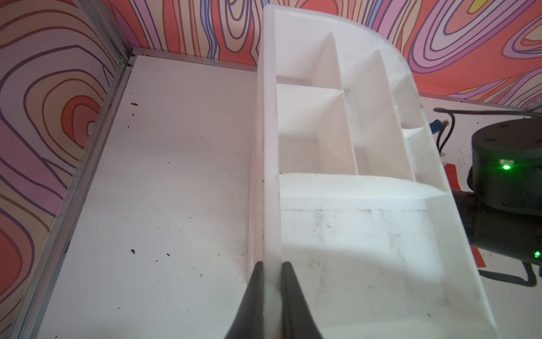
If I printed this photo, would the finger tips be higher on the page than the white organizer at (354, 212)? no
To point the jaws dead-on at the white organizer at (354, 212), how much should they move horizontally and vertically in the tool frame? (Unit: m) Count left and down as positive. [-0.073, 0.021]
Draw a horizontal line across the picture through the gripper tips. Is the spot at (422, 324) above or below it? below
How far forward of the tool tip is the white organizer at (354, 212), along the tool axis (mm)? 69
